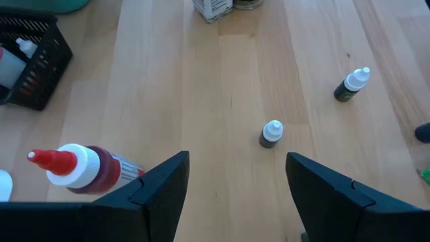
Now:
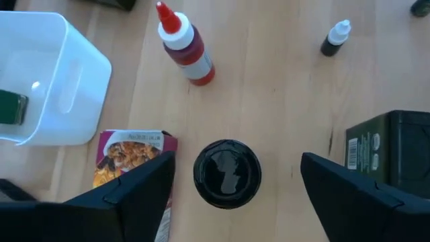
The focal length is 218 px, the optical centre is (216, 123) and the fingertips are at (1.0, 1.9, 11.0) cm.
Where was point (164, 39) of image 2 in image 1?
[61, 183]
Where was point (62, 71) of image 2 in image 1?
out of view
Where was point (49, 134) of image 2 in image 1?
out of view
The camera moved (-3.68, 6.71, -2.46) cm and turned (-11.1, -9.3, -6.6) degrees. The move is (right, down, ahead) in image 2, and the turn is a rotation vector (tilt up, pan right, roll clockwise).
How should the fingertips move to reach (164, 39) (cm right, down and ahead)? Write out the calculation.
In image 1: (61, 183)
Lens distortion: small
Corrected for the turn = (61, 183) rotated by (11.1, 9.3, 6.6) degrees = (109, 122)
Parallax in y = 122 - 39 = 83 px
Pixels from centre = 122 - 123 = -1 px
Depth = (focal length × move down - pixels from centre × move ahead) / parallax = (218 × 6.71 - (-1) × (-2.46)) / 83 = (1462.78 - 2.46) / 83 = 1460.32 / 83 = 17.6 cm
Right of the camera = (x - centre x) × depth / focal length = (164 - 216) × 17.6 / 218 = -4.2 cm
Down from the camera = (y - centre y) × depth / focal length = (39 - 123) × 17.6 / 218 = -6.8 cm
Offset = (right, down, depth) - fingertips = (-4.2, -6.8, 17.6) - (1.0, 1.9, 11.0) = (-5.2, -8.7, 6.6) cm
Between the fingers? no
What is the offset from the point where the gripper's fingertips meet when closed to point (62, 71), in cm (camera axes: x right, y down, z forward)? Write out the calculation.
In image 1: out of view, so can't triangulate
Depth ≈ 21.7 cm
Right of the camera ≈ -15.5 cm
Down from the camera ≈ -5.2 cm
Offset = (right, down, depth) - fingertips = (-15.5, -5.2, 21.7) - (1.0, 1.9, 11.0) = (-16.5, -7.1, 10.7) cm
Between the fingers? no
